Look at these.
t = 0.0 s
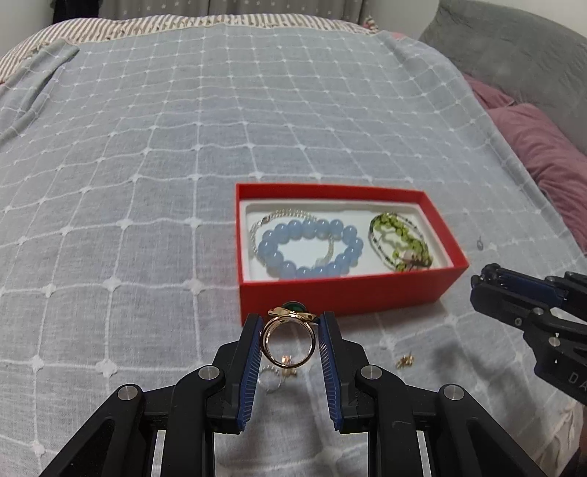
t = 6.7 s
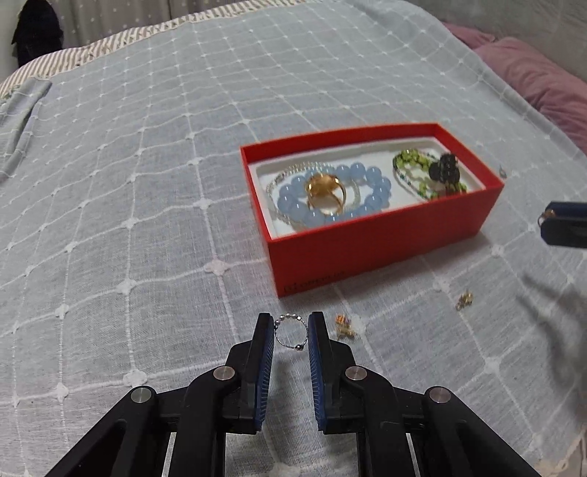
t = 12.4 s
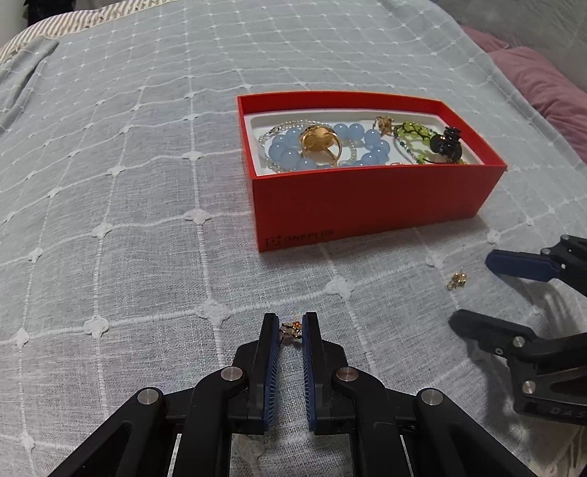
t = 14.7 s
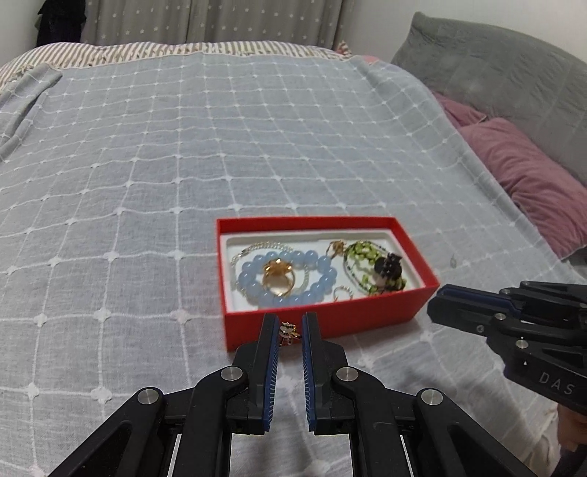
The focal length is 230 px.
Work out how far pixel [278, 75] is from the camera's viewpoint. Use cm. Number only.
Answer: 61.6
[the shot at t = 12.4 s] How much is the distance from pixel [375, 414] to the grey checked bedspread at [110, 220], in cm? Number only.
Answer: 19.2
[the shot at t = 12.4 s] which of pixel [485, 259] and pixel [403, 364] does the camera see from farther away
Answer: pixel [485, 259]
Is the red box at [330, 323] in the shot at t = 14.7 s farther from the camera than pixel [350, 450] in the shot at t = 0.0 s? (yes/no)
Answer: yes
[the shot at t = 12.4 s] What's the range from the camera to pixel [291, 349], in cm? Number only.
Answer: 12.2
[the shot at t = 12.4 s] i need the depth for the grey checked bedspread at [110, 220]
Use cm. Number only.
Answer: 15.5
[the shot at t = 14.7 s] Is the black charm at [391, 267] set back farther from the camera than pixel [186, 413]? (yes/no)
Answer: yes
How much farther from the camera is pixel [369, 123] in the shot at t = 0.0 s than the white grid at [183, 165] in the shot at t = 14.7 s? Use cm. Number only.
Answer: 10.0
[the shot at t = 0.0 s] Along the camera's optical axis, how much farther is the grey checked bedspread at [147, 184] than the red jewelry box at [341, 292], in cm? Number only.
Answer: 8.4
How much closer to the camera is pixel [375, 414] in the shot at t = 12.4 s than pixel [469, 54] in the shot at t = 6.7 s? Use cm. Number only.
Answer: 32.6
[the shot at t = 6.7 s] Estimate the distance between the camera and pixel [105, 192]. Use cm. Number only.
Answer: 23.3
